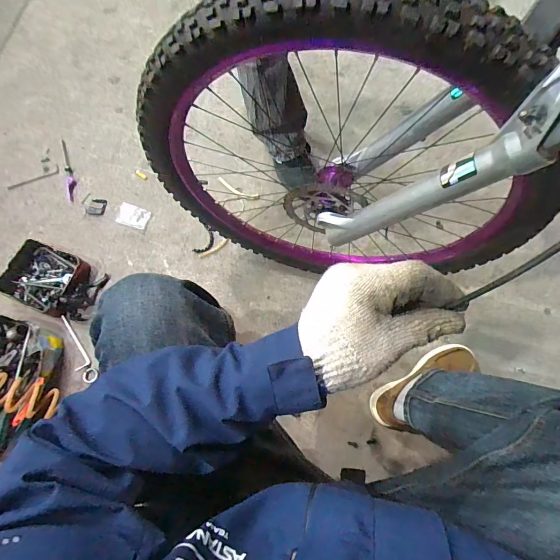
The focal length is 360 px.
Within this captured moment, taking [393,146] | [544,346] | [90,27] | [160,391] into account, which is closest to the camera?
[160,391]

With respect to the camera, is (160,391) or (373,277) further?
(160,391)

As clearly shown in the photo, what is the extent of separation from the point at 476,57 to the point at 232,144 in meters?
0.732

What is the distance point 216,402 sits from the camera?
281mm

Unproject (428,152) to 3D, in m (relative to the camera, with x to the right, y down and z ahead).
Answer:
(0.424, -0.363, 1.015)

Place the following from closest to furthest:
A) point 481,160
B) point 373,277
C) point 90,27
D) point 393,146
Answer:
point 373,277 < point 481,160 < point 393,146 < point 90,27

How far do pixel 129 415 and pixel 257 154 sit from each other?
827 mm

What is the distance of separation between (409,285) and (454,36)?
9.29 inches

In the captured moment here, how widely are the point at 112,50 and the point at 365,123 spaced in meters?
0.756

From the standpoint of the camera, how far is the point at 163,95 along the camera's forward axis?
1.535ft

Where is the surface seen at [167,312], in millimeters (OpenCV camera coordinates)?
(-117, 34, 371)

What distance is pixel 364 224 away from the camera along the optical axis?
53.4 centimetres

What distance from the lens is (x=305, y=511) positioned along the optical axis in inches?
10.57

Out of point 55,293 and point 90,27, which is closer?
point 55,293

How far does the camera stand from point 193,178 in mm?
662

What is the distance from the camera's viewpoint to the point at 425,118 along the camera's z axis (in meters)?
0.497

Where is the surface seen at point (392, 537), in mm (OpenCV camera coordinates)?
(77, 177, 245)

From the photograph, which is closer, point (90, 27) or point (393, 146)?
point (393, 146)

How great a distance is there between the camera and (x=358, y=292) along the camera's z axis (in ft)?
0.865

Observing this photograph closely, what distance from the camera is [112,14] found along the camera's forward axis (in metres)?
1.030

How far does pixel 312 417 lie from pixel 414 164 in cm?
74.6

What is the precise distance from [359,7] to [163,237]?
0.728 m

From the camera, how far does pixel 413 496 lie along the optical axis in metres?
0.450
